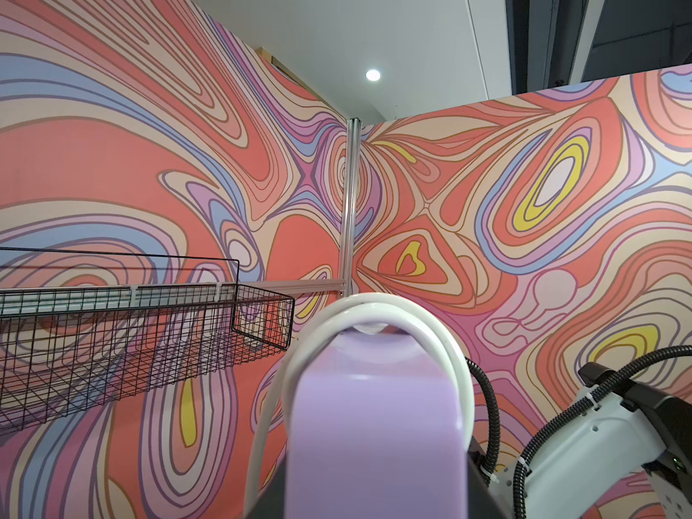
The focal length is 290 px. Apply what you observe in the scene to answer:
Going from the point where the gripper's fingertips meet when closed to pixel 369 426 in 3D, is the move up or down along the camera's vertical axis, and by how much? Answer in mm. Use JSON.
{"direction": "up", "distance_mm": 20}

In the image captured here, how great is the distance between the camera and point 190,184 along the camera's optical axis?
0.570 metres

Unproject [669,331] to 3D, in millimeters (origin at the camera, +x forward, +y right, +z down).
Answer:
(535, 663, 139)

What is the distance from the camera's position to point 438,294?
794 millimetres

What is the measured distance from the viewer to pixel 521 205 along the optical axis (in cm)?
68.9

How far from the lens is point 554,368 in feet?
2.085

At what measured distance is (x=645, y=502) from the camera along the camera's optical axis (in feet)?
1.794

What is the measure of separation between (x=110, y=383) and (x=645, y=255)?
101.1cm

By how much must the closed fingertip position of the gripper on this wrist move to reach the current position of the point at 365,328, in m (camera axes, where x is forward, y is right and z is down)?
(0.002, -0.002, -0.028)

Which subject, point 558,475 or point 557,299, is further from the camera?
point 557,299

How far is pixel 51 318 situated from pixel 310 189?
1.875 feet

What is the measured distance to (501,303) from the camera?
0.704m

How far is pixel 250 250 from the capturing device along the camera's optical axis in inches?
26.83

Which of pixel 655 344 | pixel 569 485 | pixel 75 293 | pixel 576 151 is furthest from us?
pixel 576 151

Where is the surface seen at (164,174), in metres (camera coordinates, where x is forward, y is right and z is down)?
(0.532, -0.311, -0.138)

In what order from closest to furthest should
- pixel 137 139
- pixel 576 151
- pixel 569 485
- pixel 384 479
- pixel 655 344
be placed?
pixel 384 479 < pixel 569 485 < pixel 137 139 < pixel 655 344 < pixel 576 151

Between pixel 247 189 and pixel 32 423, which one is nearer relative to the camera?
pixel 32 423

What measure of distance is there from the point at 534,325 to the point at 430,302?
0.259 metres

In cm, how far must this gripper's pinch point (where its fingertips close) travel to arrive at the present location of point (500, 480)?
30.7

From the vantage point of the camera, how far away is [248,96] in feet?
2.189

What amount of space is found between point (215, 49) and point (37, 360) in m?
0.565

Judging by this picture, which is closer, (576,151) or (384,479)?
(384,479)

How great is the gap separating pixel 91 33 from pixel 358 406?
0.627 metres

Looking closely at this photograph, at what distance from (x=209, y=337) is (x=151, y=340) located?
94 millimetres

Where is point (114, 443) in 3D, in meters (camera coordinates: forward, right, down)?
(0.488, -0.356, 0.267)

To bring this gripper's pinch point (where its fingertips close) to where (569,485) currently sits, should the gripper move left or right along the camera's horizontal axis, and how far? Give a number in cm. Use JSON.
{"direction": "right", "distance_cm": 21.0}

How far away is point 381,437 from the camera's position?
0.174 feet
